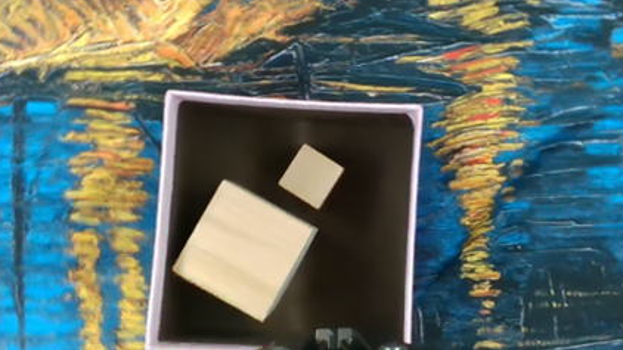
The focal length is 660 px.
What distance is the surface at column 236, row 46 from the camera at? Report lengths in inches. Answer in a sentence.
It's roughly 18 inches from the lens.
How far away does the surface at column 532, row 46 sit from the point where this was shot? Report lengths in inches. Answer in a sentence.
The camera is 17 inches from the surface at column 532, row 46.
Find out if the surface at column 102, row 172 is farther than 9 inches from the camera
yes
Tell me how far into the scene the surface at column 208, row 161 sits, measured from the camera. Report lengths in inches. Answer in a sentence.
It's roughly 17 inches from the lens.
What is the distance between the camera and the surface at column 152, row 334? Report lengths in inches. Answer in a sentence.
That's 15 inches.
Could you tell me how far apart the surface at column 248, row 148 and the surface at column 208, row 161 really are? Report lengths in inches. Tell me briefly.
Best guess: 1 inch.
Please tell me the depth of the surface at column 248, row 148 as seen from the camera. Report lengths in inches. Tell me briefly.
17 inches, roughly.
